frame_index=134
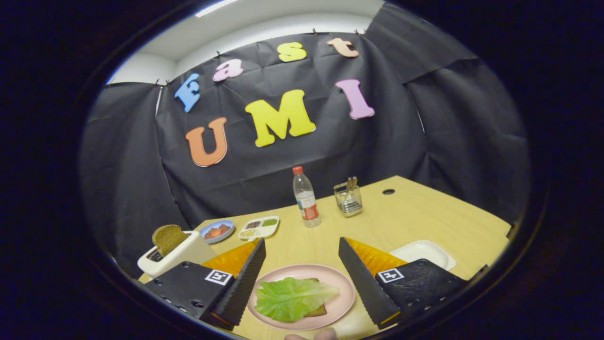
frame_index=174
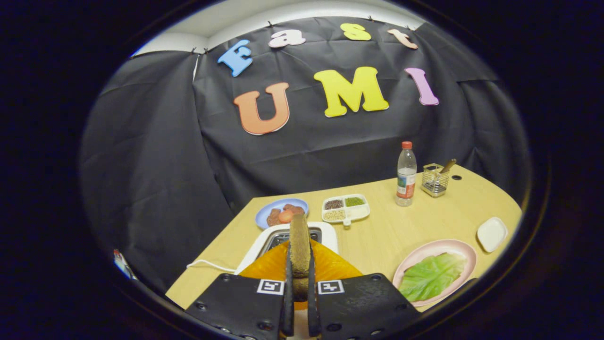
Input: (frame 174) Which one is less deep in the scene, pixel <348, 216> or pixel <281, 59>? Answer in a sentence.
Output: Pretty sure it's pixel <348, 216>.
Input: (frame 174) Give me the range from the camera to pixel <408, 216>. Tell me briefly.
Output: 36.7 centimeters from the camera.
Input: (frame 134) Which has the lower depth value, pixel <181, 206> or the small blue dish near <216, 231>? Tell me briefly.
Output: the small blue dish near <216, 231>
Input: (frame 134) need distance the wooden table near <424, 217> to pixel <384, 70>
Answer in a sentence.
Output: That's roughly 107.1 centimeters.
